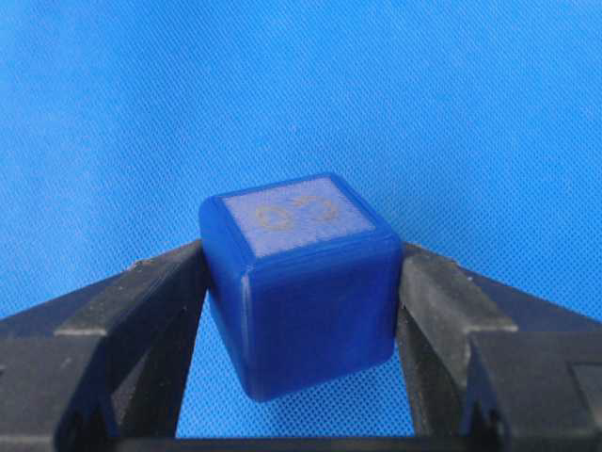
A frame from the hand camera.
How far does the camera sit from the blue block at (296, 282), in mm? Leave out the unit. 129
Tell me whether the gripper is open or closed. Closed around an object
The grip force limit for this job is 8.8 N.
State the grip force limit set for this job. 8.8 N
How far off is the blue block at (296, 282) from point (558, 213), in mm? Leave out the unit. 123
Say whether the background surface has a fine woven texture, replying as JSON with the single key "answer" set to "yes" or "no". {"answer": "yes"}
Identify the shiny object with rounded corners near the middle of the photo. It is a blue block.
